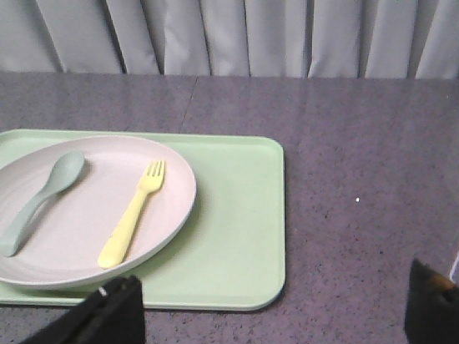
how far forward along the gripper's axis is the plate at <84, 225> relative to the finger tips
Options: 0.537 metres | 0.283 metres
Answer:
0.283 metres
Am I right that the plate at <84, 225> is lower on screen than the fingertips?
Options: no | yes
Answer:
no
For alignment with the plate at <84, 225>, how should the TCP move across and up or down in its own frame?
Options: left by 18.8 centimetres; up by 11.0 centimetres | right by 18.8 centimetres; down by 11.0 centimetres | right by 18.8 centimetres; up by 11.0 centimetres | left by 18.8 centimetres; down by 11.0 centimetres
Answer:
left by 18.8 centimetres; down by 11.0 centimetres
